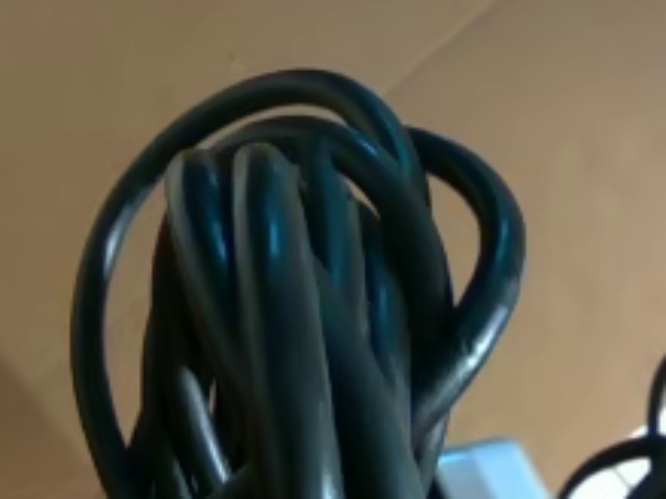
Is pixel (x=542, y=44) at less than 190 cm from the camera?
Yes.
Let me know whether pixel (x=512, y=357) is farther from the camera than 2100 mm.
No.
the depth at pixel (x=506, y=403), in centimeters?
96.1 cm.
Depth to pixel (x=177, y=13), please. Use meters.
0.961 m.
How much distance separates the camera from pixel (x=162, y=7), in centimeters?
96.3 cm.
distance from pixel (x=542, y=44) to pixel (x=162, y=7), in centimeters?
36.4 cm.
